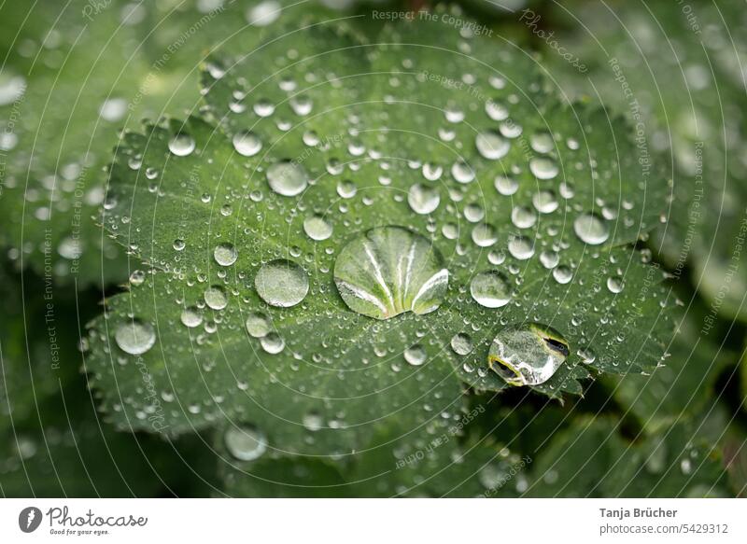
The width across the green leaf seen at (358, 196) works out to five centimetres.
The green leaf seen at (358, 196) has a depth from the camera of six centimetres.
